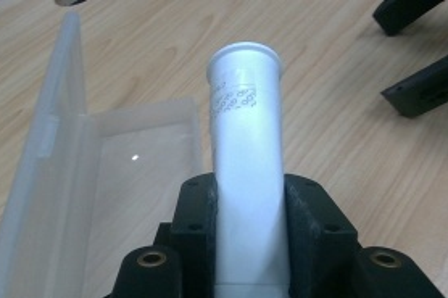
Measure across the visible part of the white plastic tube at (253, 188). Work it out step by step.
True size ≈ 1.8 cm
Edge pixels: (217, 190), (282, 188)
Size in pixels = √((282 - 217)² + (190 - 188)²) = 65 px
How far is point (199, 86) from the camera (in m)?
0.254
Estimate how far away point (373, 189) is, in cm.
18.8
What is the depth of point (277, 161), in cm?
10.5
